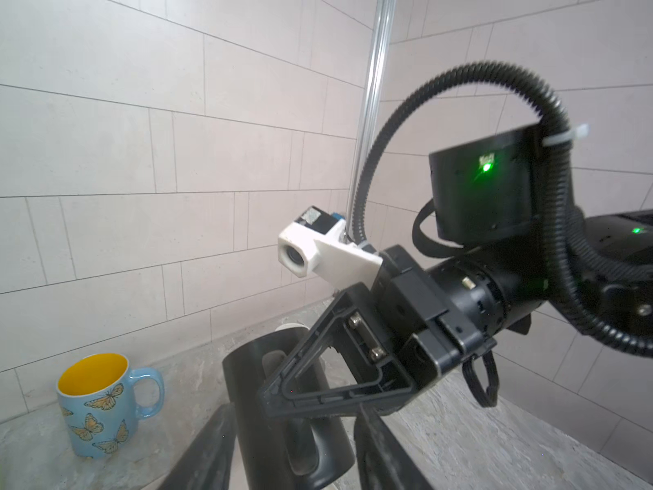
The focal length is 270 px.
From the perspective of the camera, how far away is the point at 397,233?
2.672 feet

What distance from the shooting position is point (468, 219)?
0.18 m

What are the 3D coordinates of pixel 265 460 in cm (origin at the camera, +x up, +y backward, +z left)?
(-12.4, -15.8, 3.7)

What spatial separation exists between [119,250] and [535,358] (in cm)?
86.3

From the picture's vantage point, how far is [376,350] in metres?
0.15

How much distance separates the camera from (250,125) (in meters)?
0.58

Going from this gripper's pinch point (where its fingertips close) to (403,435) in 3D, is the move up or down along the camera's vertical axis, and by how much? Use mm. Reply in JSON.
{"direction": "down", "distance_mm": 255}

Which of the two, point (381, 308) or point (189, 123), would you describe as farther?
point (189, 123)

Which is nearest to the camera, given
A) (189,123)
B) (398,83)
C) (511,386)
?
(189,123)

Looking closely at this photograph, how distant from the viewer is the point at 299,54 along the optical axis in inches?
24.46

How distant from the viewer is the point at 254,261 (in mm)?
679

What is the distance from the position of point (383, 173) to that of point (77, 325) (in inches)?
31.06

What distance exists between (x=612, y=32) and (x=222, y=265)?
0.81 m

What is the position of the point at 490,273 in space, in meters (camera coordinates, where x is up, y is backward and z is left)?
(-0.018, -0.186, -0.103)

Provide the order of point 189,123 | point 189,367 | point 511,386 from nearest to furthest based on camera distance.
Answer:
point 189,123, point 189,367, point 511,386

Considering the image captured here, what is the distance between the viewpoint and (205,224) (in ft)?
1.84

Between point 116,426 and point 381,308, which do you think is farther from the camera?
point 116,426

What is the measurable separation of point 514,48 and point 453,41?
0.418ft

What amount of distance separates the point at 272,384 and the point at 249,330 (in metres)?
0.57

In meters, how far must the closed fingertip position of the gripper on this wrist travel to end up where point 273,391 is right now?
0.06

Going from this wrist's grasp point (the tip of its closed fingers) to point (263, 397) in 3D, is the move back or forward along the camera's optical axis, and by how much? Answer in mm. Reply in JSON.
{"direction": "forward", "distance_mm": 55}

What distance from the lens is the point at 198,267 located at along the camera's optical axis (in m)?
0.57

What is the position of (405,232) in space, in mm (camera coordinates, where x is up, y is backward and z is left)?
(30, -801, -214)

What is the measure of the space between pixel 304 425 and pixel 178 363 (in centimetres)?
48.5

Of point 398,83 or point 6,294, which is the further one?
point 398,83

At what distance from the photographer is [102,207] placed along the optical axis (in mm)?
419

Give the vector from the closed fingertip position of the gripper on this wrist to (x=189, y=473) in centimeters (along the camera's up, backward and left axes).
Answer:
(0.8, 3.4, 1.9)
